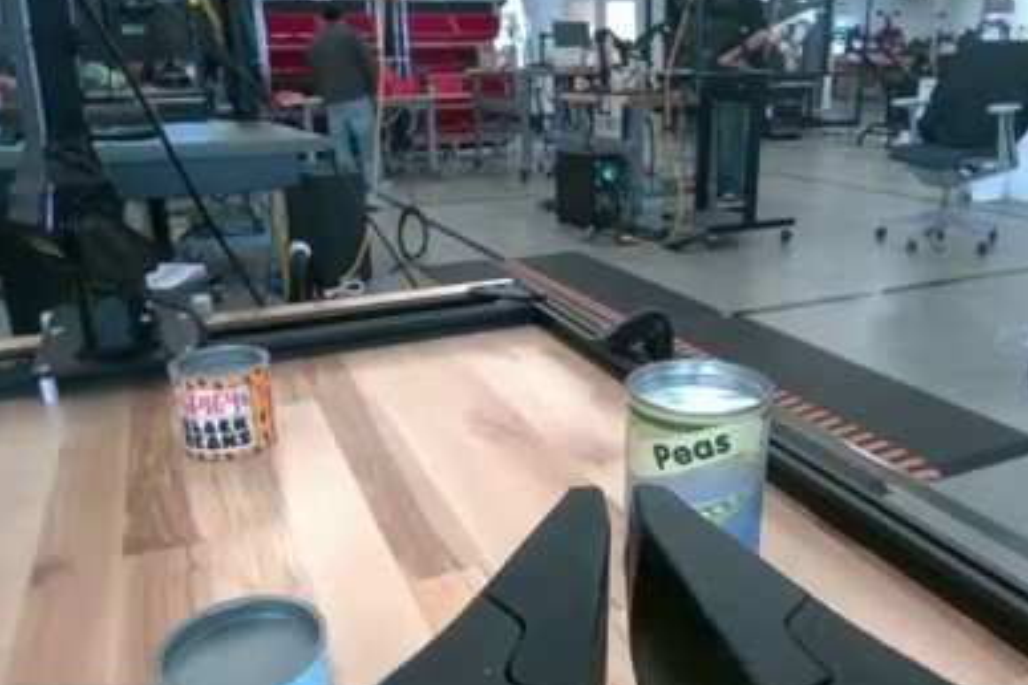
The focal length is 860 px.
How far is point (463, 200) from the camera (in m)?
5.211
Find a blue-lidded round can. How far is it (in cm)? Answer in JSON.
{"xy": [245, 651], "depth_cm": 35.1}
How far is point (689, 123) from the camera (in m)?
4.790
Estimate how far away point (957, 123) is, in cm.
441.1
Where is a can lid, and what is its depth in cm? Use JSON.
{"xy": [705, 388], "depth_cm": 39.6}
